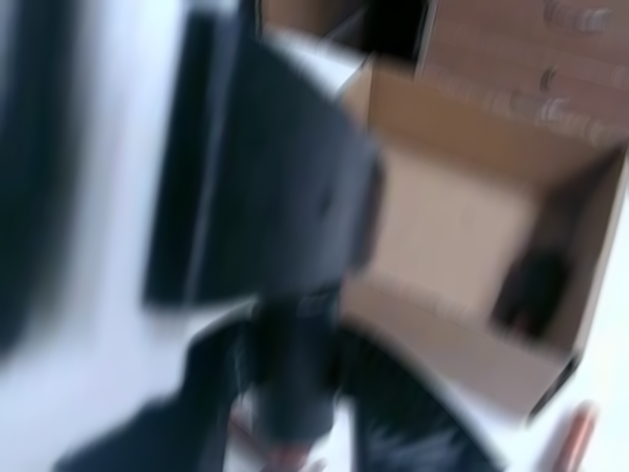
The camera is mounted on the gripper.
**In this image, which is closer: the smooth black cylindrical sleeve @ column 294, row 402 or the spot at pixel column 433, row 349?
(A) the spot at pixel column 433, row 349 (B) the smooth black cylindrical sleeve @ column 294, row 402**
B

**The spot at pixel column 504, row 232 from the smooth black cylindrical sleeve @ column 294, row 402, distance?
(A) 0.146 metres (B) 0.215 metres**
B

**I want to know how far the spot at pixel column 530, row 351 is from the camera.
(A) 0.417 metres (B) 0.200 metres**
B

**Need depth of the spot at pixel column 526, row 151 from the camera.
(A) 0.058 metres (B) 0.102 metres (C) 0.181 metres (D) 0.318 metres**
D

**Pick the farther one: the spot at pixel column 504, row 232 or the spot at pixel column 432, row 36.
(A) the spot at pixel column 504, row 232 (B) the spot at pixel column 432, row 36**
B

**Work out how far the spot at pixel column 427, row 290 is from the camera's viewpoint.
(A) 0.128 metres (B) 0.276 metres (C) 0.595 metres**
B

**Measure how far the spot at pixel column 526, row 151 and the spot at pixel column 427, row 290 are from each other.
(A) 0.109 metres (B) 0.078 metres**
A

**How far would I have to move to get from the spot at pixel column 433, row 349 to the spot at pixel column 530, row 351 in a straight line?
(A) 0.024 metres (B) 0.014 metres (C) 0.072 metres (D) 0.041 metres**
D

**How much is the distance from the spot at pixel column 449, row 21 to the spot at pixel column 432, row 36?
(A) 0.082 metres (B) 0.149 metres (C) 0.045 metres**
C

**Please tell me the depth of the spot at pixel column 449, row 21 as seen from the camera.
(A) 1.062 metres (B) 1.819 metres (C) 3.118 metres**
A

